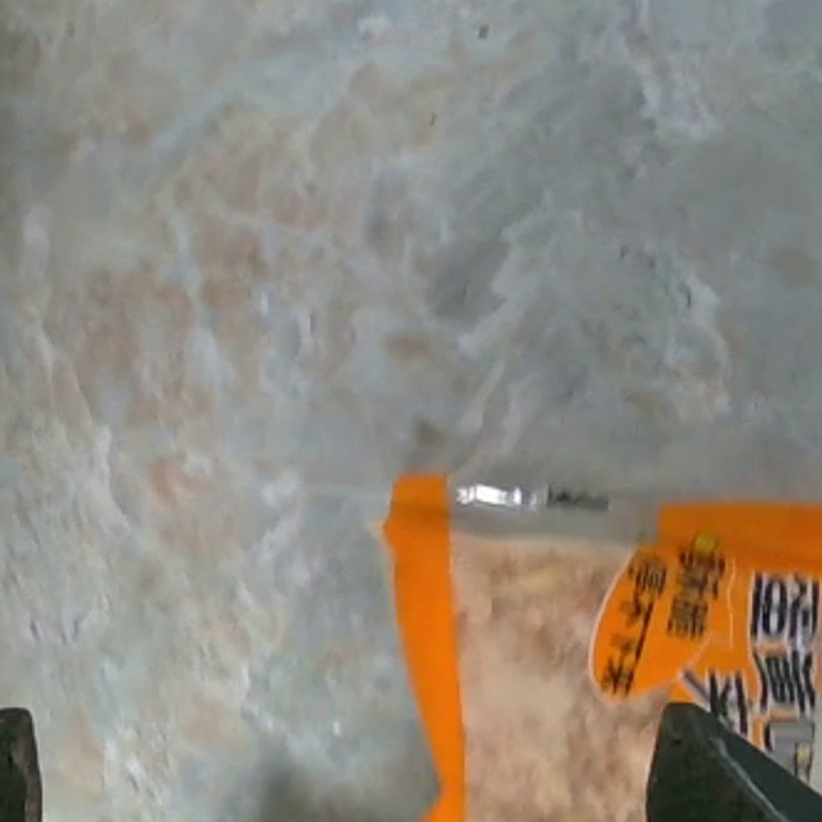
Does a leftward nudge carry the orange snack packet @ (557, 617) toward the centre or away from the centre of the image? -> toward the centre
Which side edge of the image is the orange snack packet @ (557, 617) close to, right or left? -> right
